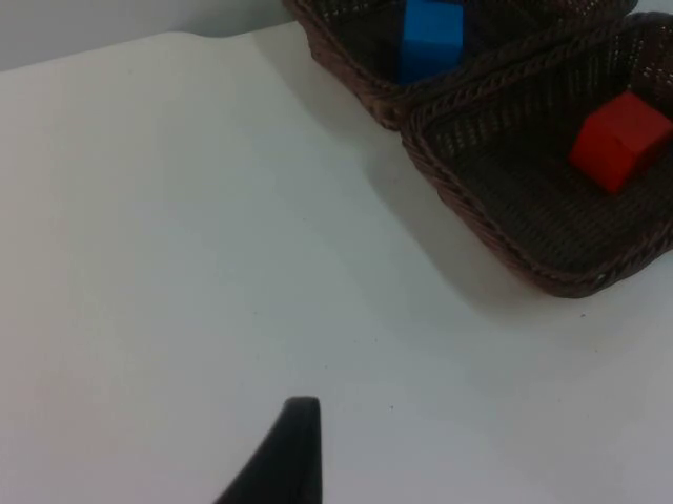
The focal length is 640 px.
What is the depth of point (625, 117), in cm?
49.5
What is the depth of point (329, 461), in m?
0.408
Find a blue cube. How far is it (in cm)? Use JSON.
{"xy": [433, 23], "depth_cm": 54.3}
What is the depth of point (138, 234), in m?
0.500
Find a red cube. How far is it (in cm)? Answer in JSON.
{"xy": [627, 135], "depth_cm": 48.4}
